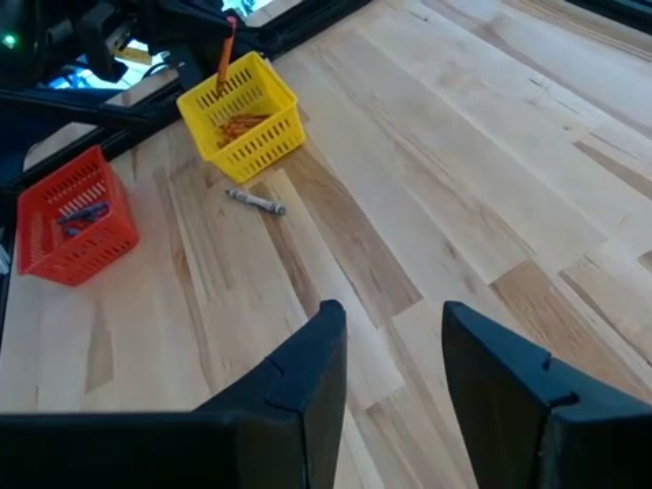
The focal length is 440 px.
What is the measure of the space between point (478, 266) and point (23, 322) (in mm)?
489

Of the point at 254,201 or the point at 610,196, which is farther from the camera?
the point at 254,201

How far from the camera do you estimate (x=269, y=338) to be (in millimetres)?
368

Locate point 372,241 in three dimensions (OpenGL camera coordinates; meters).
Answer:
(0.042, 0.003, -0.384)

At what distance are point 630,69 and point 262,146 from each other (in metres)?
0.360

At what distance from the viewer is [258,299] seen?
39.8cm

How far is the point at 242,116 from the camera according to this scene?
56.3 cm

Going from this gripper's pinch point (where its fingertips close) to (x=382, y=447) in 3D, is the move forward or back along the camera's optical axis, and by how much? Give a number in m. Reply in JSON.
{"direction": "forward", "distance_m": 0.177}

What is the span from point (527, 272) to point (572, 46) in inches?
10.48

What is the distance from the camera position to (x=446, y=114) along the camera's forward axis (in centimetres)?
43.6

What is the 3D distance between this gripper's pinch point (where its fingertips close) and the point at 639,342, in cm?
23.4

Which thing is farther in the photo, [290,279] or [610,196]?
[290,279]

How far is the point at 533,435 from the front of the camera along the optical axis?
61 millimetres

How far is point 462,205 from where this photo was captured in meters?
0.367

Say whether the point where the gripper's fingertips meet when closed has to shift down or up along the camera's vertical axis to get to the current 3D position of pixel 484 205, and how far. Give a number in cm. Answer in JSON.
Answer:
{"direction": "up", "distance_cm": 5.1}

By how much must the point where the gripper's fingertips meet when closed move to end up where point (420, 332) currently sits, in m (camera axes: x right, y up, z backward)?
(0.051, -0.046, -0.211)

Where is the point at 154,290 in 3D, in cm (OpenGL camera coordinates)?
(-17.2, -4.6, -45.7)

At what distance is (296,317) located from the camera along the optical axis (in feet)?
1.213

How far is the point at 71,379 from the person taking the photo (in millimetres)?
431

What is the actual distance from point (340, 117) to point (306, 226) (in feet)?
0.500

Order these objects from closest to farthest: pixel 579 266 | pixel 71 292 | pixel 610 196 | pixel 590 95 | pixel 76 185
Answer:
pixel 579 266 → pixel 610 196 → pixel 590 95 → pixel 71 292 → pixel 76 185

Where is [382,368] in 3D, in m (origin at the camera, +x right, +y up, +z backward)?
(0.041, -0.089, -0.315)

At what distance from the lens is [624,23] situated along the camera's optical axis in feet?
1.351

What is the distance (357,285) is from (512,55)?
302mm

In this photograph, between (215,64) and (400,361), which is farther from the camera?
(215,64)

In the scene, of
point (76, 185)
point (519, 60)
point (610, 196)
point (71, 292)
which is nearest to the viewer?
point (610, 196)

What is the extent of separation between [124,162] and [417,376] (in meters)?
0.515
